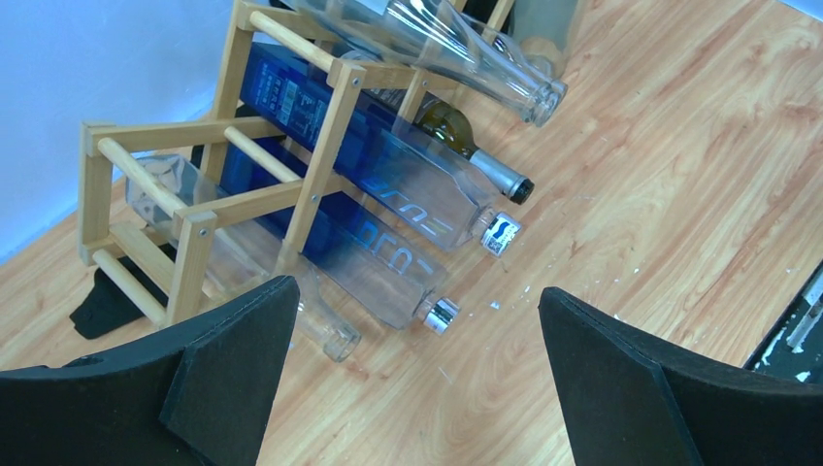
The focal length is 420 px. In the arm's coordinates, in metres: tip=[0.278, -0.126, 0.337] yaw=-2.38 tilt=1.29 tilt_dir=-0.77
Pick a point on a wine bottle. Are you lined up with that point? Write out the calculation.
Wine bottle: at (244, 247)
Going straight down, the gripper lands at: (449, 377)
Offset right in the picture: about -0.160 m
Offset up in the picture: about 0.082 m
Picture right, in the arm's axes = (cos(yaw), sin(yaw)) = (cos(-2.38), sin(-2.38)) = (-0.724, -0.690)
Picture up, in the arm's axes = (-sin(yaw), cos(yaw)) = (0.690, -0.724)
Move = offset right * picture right + offset up * picture up = -0.160 * (-0.724, -0.690) + 0.082 * (0.690, -0.724) = (0.172, 0.051) m
Target = tip + move = (0.278, -0.126) + (0.172, 0.051) = (0.450, -0.075) m
Distance to move = sqrt(0.172^2 + 0.051^2) = 0.179 m
Lined up (within 0.02 m)? 0.179 >= 0.02, so no
